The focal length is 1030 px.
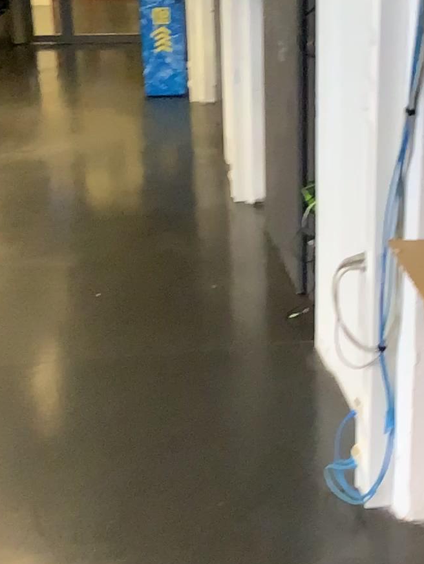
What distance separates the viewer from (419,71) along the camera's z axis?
7.74 ft

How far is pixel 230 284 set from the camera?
4.51 metres

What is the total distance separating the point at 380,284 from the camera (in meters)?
2.56

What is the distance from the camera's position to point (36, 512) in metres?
2.84

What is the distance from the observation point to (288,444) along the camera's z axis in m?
3.13

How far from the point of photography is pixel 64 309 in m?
4.29

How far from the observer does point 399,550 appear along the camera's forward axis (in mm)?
2598

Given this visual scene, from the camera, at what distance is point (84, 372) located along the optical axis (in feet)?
12.2
